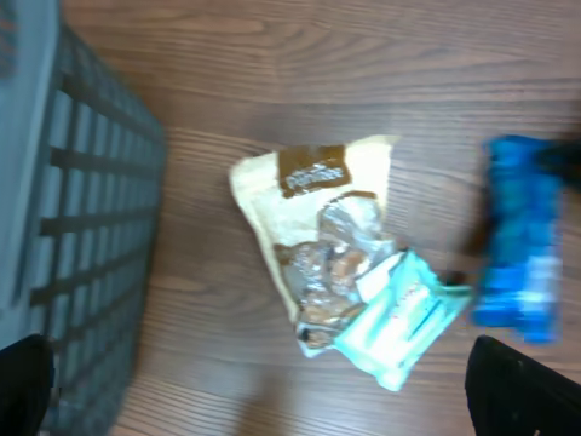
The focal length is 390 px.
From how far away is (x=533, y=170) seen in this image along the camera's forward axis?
0.384m

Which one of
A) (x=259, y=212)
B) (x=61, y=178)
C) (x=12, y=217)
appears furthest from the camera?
(x=259, y=212)

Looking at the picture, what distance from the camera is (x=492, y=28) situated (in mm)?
403

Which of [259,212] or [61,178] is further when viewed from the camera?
[259,212]

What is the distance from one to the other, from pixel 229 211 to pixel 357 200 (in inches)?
5.29

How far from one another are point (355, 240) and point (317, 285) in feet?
0.188

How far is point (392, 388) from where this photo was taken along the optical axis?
415mm

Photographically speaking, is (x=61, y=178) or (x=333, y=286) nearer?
(x=61, y=178)

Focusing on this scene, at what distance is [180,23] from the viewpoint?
0.414 meters

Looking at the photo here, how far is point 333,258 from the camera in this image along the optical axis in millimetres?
392

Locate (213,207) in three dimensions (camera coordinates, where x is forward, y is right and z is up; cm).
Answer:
(41.9, -8.3, 1.1)

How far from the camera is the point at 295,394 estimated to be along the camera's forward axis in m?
0.424

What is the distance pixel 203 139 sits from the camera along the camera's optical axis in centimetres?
41.8

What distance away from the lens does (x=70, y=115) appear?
0.595ft

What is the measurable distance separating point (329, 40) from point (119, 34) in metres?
0.230

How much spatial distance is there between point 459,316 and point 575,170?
0.170 meters

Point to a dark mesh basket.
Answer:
(12, 206)

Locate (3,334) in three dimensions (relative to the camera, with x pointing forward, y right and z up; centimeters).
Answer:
(14.7, -11.6, -4.7)
